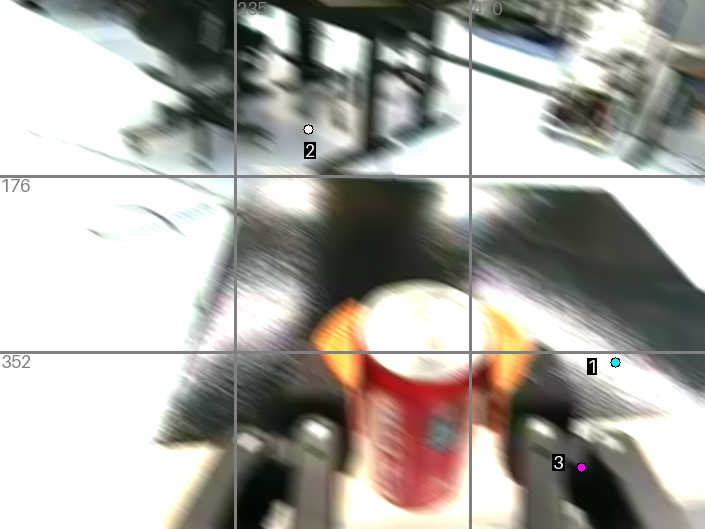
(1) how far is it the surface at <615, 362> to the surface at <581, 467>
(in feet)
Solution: about 0.8 ft
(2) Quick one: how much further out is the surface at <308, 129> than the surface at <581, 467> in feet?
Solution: about 8.0 ft
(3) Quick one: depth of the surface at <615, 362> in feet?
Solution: about 1.0 ft
